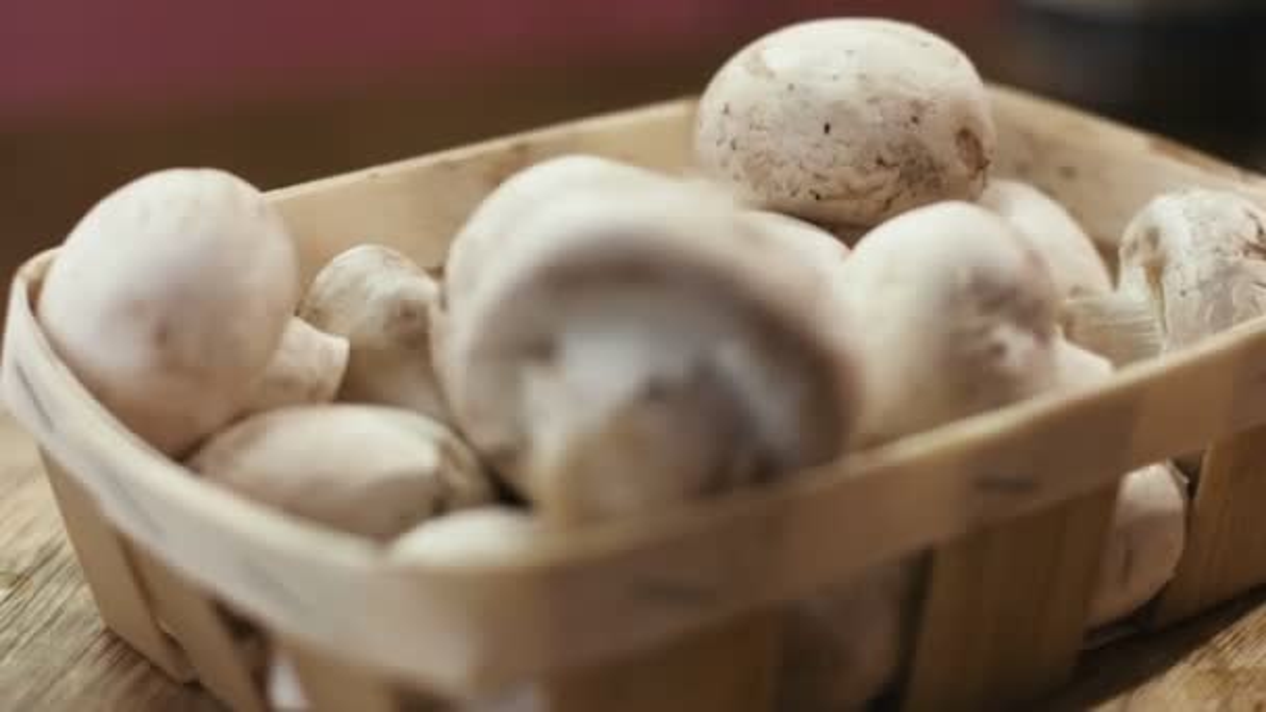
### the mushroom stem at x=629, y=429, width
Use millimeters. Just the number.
28

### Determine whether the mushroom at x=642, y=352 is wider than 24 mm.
yes

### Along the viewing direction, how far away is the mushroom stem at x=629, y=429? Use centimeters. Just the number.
31.3

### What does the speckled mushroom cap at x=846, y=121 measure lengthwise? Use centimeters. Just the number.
5.0

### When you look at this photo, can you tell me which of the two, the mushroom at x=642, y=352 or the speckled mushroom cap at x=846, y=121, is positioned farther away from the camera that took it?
speckled mushroom cap

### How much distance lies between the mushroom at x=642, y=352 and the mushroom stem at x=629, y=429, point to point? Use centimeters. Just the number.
1.0

